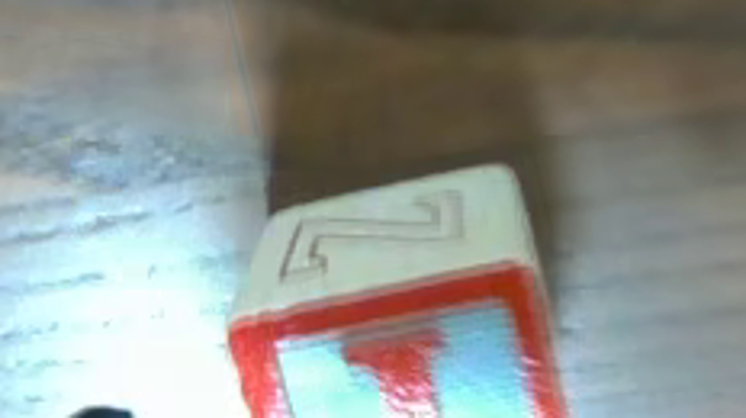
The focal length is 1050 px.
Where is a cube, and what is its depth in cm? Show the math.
Location: (390, 316)
Edges: (248, 406), (551, 346)
Apparent size = sqrt((551 - 248)^2 + (406 - 346)^2) = 309 px
Real size ≈ 2.9 cm
Depth = focal length * real size / apparent size = 1050 * 2.9 / 309 = 9.9 cm
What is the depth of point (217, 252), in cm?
12.7
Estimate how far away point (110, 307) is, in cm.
12.9
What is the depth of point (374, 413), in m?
0.099
